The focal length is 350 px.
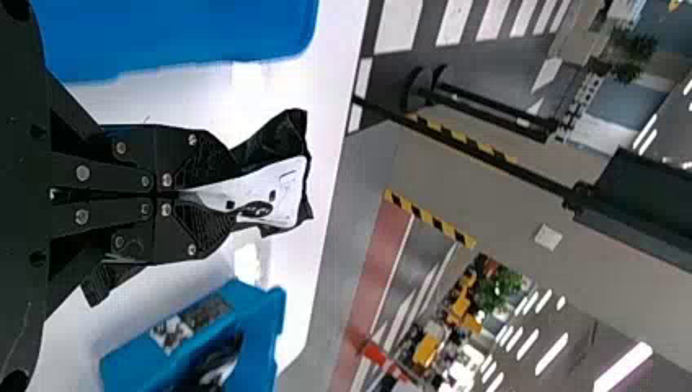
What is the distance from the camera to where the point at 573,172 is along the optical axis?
7.240 feet

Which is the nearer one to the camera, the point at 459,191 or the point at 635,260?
the point at 635,260

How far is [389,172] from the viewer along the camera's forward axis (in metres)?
2.758

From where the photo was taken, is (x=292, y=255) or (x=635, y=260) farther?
(x=635, y=260)

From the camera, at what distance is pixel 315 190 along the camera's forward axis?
56.5 centimetres

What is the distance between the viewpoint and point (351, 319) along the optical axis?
13.013 ft

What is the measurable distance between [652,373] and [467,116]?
3.170 m

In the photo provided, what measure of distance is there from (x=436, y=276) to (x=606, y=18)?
20.345 feet

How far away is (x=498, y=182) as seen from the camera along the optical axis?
7.389ft

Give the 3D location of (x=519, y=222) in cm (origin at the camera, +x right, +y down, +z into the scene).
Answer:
(110.9, 18.1, 225.1)

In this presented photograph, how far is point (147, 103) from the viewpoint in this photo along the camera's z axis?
29.5 centimetres

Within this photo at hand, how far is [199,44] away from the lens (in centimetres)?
23.8

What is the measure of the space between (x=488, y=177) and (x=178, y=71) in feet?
7.380

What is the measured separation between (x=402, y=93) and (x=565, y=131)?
11.340 metres

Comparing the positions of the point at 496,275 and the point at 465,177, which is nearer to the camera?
the point at 465,177

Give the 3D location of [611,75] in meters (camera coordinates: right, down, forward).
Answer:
(7.789, -3.497, 10.286)

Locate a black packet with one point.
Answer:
(281, 193)

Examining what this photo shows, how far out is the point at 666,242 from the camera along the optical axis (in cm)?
119.6
